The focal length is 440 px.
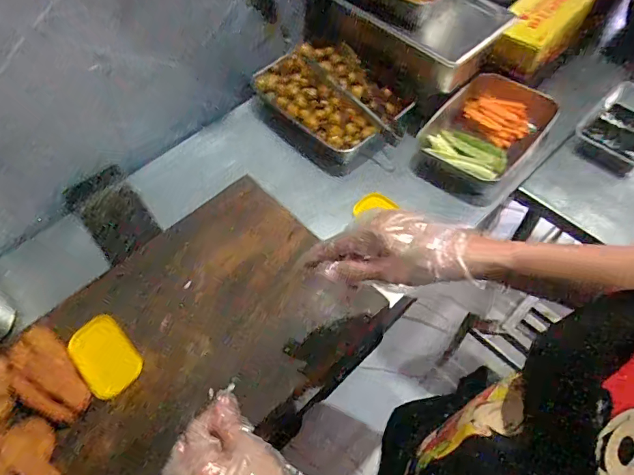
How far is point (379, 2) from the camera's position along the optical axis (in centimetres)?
74.5

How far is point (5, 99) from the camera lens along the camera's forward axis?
0.564m

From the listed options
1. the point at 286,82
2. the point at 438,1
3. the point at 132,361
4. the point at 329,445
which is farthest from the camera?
the point at 329,445

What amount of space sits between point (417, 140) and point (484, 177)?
0.120 m

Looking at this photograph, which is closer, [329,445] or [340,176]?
[340,176]

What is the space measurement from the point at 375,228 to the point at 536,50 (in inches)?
23.22

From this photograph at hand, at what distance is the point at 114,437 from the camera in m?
0.495

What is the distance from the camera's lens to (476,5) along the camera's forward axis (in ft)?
2.346

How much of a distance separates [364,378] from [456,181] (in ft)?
2.747

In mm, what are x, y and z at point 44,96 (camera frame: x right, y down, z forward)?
(-365, -189, 588)

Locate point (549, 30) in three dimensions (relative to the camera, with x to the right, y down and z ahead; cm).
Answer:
(41.3, -36.7, 77.6)

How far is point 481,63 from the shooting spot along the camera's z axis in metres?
0.763

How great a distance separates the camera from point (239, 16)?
0.743 meters

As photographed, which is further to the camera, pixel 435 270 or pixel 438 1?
pixel 438 1

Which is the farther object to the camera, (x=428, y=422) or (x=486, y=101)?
(x=486, y=101)

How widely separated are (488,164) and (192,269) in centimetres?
49.2

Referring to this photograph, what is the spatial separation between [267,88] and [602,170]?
0.581 m

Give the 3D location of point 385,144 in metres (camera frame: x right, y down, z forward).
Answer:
(0.111, -0.152, 0.713)

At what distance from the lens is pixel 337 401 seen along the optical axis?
4.273 feet

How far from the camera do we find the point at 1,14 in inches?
20.10

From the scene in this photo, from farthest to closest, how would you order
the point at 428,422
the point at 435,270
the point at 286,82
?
the point at 286,82 → the point at 428,422 → the point at 435,270

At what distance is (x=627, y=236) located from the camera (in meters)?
0.678

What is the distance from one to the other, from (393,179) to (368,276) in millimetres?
363
